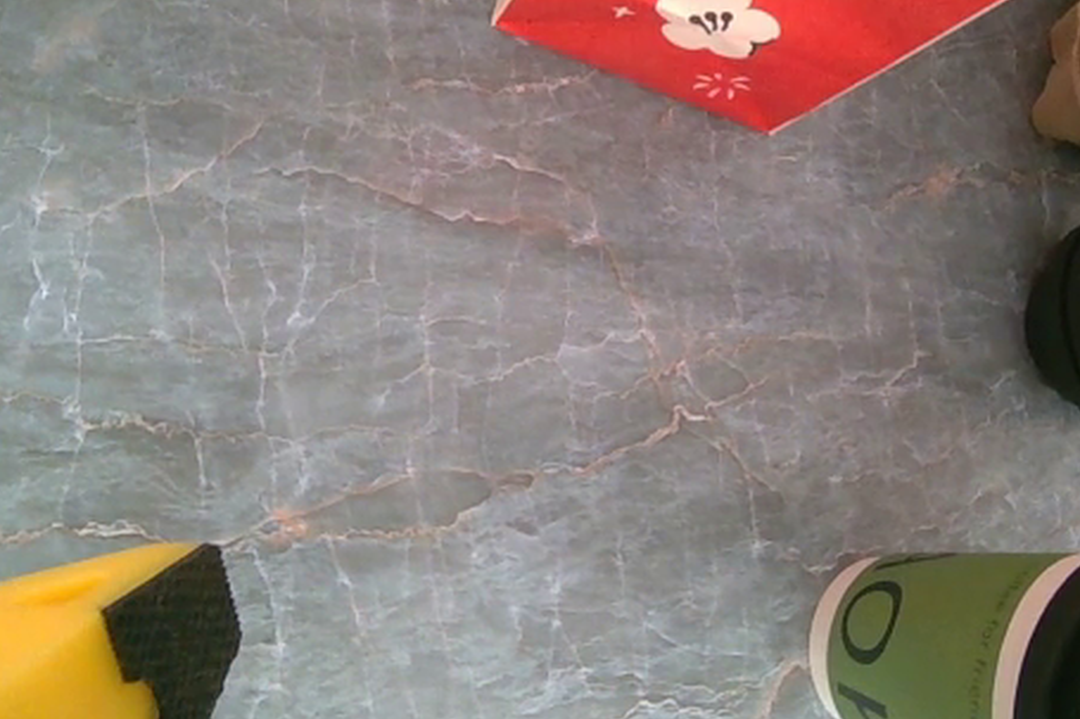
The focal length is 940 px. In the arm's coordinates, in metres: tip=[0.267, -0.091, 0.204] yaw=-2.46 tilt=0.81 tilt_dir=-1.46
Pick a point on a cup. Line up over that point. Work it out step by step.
Cup: pixel (974, 665)
Spot straight below the gripper: (354, 498)
Error right in the image ≈ 0.142 m
Error up in the image ≈ -0.043 m
Image right, in the arm's axes = (cos(yaw), sin(yaw)) = (cos(-2.46), sin(-2.46)) = (-0.777, -0.630)
Image up, in the arm's axes = (-sin(yaw), cos(yaw)) = (0.630, -0.777)
Move = error right · image right + error up · image up = 0.142 · (-0.777, -0.630) + (-0.043) · (0.630, -0.777) = (-0.137, -0.056) m
New position = tip + move = (0.267, -0.091) + (-0.137, -0.056) = (0.130, -0.147) m
Distance to move = √((-0.137)² + (-0.056)²) = 0.148 m
Lined up before the move (within 0.02 m)? 0.148 ≥ 0.02, so no
